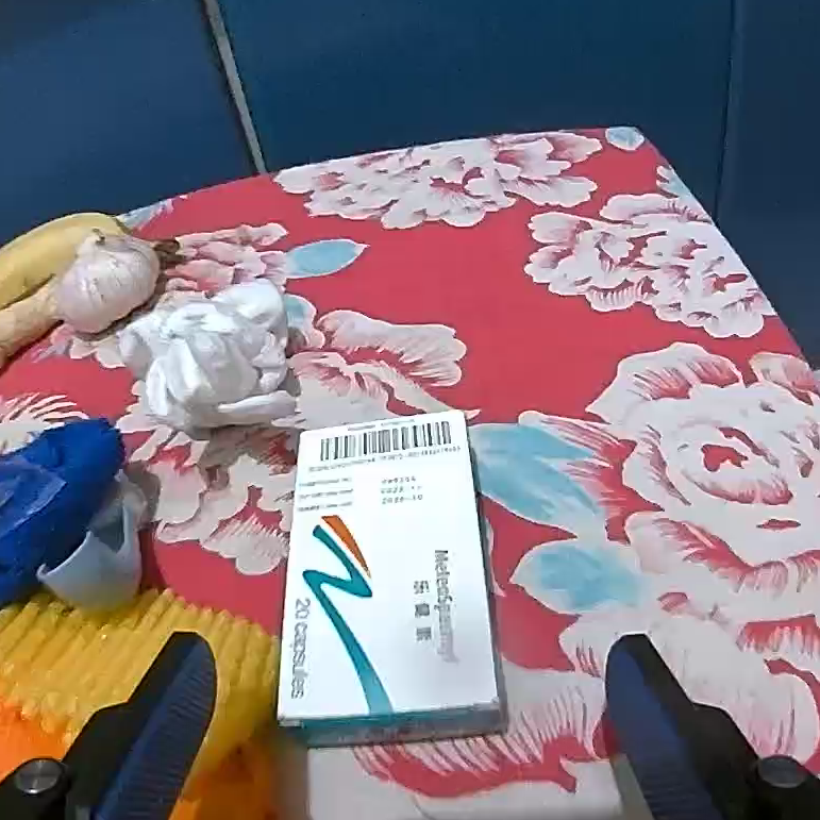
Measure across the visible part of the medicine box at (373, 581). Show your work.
Physical size: about 4.9 cm
Edges: (285, 591), (488, 569)
Apparent size = sqrt((488 - 285)^2 + (591 - 569)^2) = 204 px
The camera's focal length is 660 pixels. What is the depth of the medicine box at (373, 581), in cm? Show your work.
Depth = focal length * physical size / apparent size = 660 * 4.9 / 204 = 15.9 cm
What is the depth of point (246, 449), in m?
0.217
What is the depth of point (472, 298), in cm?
25.1
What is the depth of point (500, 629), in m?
0.163
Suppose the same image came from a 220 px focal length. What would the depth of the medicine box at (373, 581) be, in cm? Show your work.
Depth = focal length * physical size / apparent size = 220 * 4.9 / 204 = 5.3 cm
